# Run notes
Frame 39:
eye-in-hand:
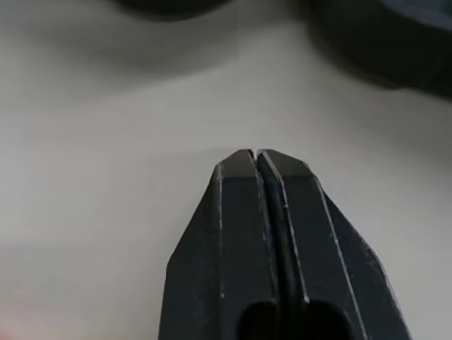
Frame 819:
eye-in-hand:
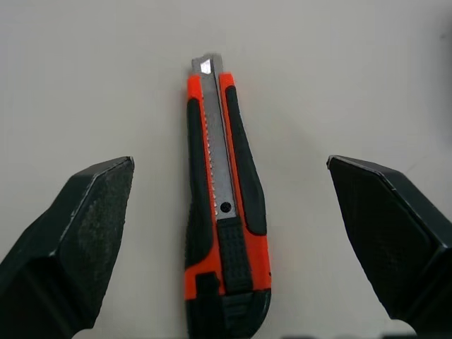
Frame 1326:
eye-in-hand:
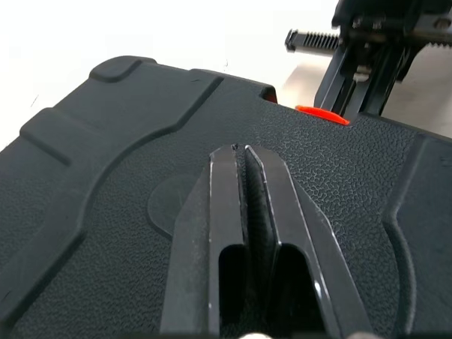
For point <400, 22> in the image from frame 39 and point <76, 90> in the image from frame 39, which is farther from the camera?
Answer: point <76, 90> in the image from frame 39
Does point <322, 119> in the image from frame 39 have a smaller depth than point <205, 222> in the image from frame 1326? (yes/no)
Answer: No.
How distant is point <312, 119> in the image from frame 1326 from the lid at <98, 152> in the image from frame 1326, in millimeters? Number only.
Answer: 91
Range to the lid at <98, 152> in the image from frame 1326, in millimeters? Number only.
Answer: 126
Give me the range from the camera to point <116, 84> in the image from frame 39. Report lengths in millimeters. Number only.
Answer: 109
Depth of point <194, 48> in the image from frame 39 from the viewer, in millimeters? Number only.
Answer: 112
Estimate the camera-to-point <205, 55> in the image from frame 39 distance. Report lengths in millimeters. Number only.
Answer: 112
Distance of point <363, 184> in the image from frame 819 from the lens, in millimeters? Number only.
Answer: 77
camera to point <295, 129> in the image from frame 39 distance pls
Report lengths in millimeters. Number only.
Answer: 104
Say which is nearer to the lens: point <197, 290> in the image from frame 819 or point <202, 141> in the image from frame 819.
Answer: point <197, 290> in the image from frame 819
